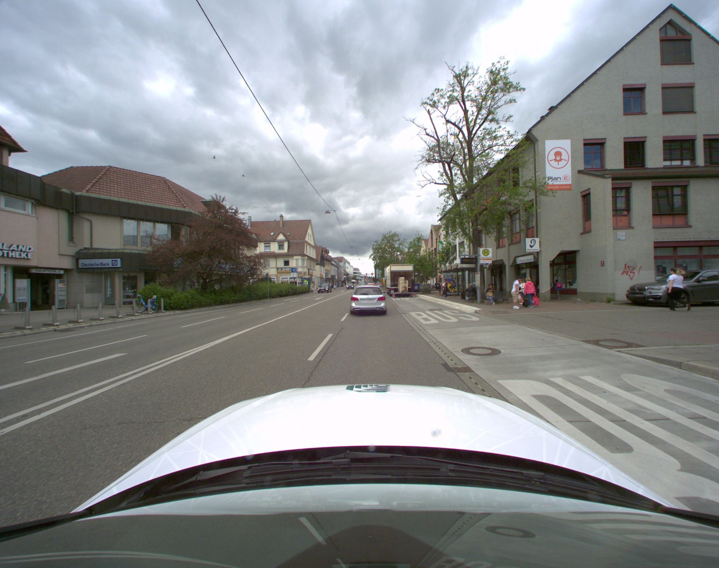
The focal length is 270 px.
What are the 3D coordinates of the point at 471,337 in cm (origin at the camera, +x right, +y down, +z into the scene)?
(285, 146, 717)

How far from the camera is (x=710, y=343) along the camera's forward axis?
5.32 metres

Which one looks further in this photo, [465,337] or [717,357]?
[465,337]

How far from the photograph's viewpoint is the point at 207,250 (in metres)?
19.0

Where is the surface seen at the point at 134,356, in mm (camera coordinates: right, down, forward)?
(-4997, 1584, 5845)

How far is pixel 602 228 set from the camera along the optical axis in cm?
1459

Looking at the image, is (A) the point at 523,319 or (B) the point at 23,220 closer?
(A) the point at 523,319

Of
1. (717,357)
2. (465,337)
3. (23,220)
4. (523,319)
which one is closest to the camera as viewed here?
(717,357)

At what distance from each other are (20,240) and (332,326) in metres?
20.7

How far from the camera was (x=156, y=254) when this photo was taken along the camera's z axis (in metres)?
19.5

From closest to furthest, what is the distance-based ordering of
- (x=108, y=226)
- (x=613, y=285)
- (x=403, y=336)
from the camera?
(x=403, y=336), (x=613, y=285), (x=108, y=226)

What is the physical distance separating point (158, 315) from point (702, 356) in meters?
20.2

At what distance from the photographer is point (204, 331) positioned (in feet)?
29.8

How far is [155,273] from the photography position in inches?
859

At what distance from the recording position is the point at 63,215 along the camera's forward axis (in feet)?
61.8

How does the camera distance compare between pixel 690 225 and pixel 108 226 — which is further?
pixel 108 226

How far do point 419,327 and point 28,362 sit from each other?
9774 mm

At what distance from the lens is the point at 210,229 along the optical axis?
2105 centimetres

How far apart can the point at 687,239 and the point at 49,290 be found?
40899mm

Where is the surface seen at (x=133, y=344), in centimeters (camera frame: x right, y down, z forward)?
(-614, 163, 713)

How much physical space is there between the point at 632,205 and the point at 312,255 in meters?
53.9

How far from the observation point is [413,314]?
42.3ft

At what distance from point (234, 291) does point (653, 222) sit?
29.8 metres
